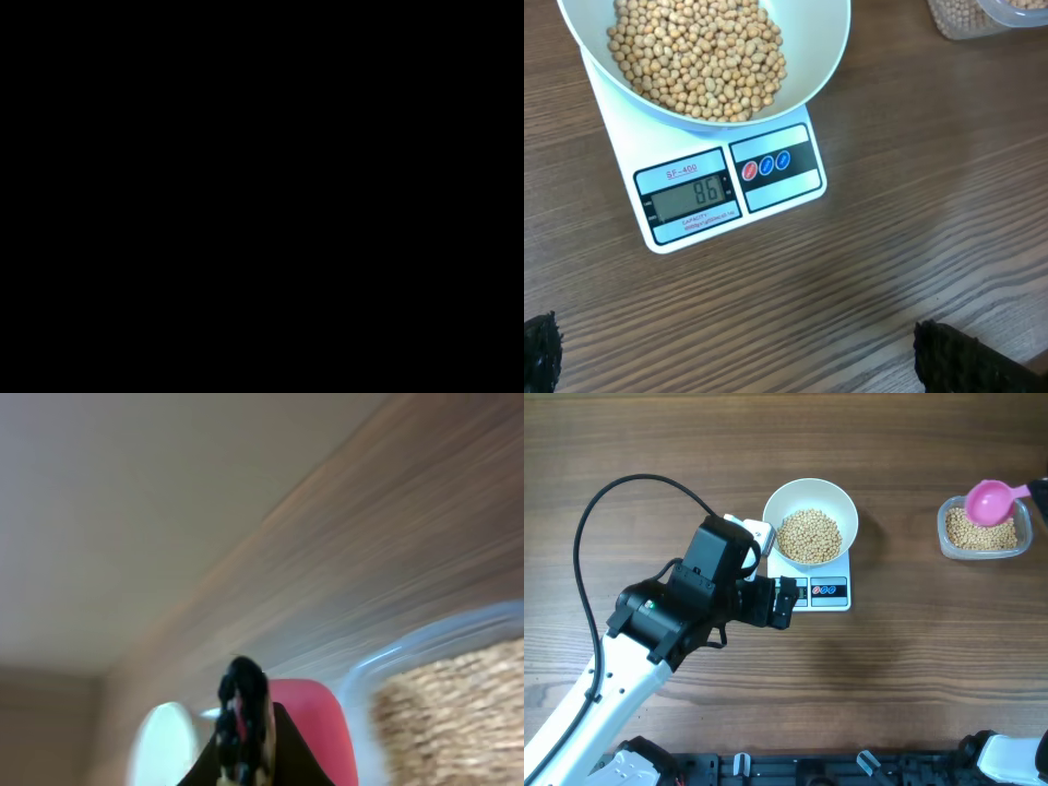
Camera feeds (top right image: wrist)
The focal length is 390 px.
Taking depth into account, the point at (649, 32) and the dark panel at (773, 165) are 12.9 cm apart.
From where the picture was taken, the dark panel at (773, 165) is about 30.3 cm away.
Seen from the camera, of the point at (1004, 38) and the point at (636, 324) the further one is the point at (1004, 38).
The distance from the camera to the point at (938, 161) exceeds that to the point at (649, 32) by 13.9 cm.
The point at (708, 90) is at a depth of 25.2 cm.
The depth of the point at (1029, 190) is 42.7 cm.
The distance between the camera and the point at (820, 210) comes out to 33.3 cm.
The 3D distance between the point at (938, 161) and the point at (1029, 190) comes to 11.8 cm.
